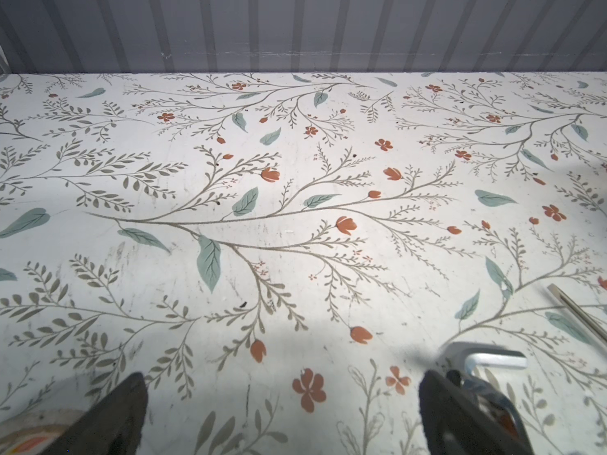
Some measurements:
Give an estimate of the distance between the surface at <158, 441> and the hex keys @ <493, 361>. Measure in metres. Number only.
0.166
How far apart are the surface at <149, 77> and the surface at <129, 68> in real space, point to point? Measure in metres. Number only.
0.076
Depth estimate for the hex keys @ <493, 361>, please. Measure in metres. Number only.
0.150
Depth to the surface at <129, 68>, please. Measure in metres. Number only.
0.348
